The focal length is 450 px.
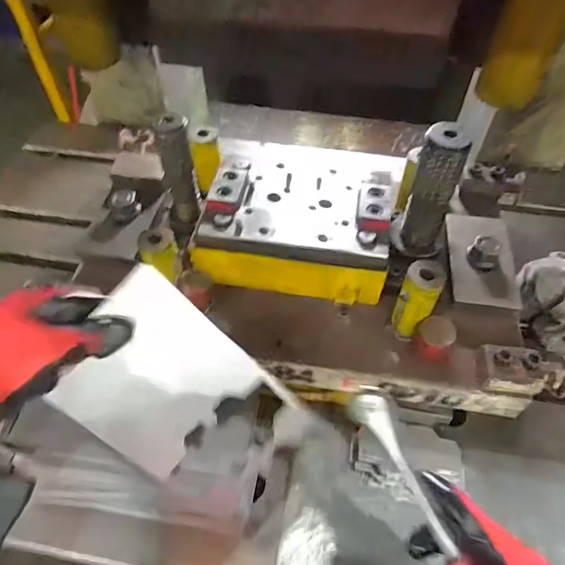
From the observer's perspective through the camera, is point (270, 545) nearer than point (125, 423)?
No

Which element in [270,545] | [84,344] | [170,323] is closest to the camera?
[84,344]

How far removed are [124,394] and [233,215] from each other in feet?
0.858

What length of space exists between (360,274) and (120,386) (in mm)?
306

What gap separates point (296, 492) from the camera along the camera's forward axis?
559mm

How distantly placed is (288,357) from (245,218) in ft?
0.575

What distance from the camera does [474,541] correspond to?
31.2cm

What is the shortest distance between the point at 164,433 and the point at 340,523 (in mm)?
295

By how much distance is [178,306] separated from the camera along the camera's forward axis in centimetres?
34.6

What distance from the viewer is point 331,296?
22.21 inches

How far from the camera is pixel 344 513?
0.545m

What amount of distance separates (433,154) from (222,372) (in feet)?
0.997

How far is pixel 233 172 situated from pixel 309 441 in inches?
13.99

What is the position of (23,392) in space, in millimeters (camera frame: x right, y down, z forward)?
(-162, 69, 283)

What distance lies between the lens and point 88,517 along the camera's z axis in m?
0.527

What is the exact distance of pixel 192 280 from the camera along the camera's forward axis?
1.802 ft

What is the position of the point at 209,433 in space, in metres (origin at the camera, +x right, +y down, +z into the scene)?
(-0.083, 0.173, 0.518)

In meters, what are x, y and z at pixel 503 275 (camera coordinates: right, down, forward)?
(0.283, -0.009, 0.579)

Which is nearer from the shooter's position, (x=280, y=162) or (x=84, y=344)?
(x=84, y=344)

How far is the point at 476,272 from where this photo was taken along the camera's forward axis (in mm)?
576

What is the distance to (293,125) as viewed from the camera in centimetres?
139.2

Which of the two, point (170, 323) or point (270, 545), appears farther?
point (270, 545)

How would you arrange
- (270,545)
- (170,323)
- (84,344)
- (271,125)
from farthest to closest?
(271,125) > (270,545) > (170,323) > (84,344)
